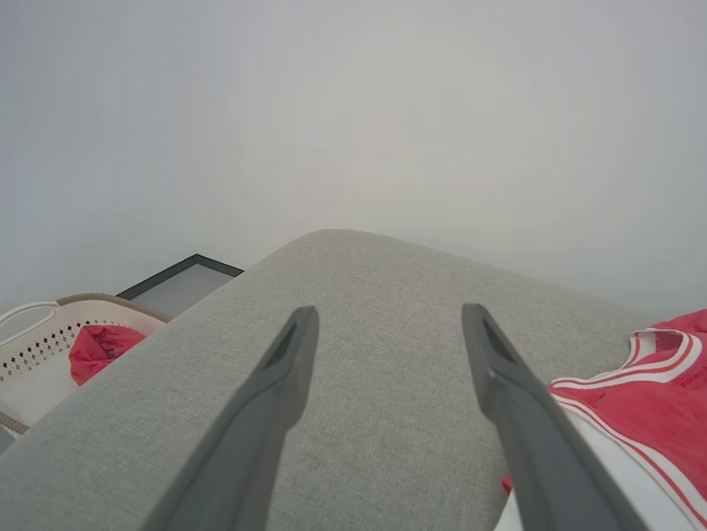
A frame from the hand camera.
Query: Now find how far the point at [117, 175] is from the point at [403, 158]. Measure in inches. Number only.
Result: 24.7
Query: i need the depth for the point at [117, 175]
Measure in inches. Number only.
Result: 32.8
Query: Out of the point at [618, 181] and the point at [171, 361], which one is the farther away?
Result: point at [618, 181]
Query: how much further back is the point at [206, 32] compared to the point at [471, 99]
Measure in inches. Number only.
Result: 4.8
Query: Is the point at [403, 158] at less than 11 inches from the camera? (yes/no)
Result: no
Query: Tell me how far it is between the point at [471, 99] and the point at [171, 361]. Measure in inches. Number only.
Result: 21.9
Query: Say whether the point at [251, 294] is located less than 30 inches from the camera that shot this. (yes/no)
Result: yes
